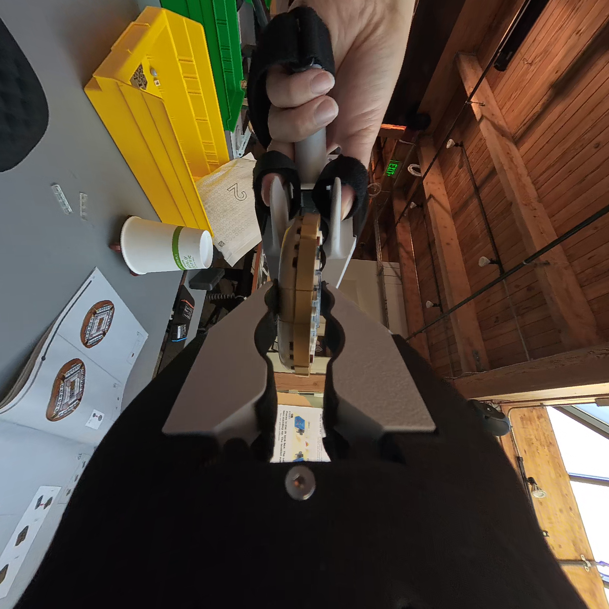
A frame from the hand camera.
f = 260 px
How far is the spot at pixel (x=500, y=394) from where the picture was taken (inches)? 89.3 in
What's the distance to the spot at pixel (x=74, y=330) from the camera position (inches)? 12.7 in
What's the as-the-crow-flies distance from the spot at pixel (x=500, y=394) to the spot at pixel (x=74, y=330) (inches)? 114.7 in
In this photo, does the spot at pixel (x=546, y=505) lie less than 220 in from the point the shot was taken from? yep
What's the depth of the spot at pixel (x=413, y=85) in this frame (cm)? 422.2 cm
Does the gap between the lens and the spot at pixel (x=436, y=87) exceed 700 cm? nope
